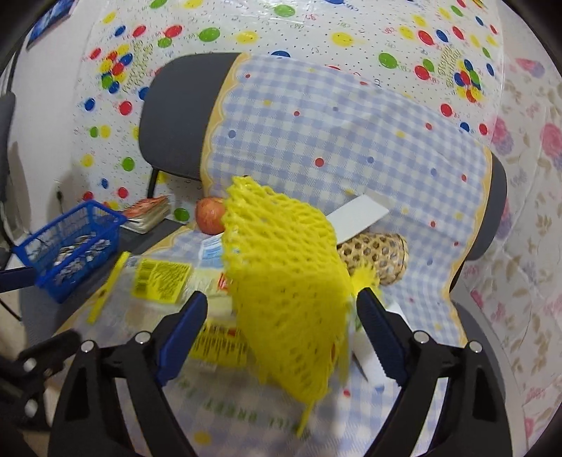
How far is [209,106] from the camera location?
0.328 m

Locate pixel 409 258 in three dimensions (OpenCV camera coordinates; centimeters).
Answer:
(26.2, 4.3, 38.4)

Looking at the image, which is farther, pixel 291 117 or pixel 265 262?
pixel 291 117

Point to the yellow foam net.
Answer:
[281, 267]

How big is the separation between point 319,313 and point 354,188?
0.879 ft

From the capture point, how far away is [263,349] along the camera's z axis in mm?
124

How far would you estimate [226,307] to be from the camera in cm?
17.8

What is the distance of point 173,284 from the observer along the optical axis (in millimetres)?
186

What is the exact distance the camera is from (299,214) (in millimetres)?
164

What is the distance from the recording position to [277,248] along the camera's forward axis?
132 millimetres

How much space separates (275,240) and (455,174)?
0.405 m

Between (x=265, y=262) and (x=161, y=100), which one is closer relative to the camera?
(x=265, y=262)

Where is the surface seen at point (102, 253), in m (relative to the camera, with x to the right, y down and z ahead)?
(-0.257, 0.023, 0.234)

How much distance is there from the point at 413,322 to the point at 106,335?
0.428 metres

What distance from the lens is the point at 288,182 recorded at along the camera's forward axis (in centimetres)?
35.2

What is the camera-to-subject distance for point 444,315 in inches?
12.19

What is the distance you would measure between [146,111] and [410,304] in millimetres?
651

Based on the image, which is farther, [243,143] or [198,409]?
[243,143]
